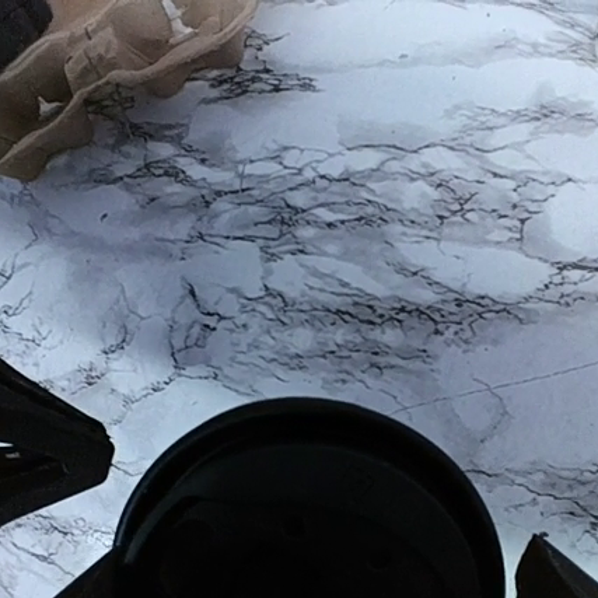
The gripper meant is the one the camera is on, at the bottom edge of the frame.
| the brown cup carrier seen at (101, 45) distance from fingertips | 296 millimetres |
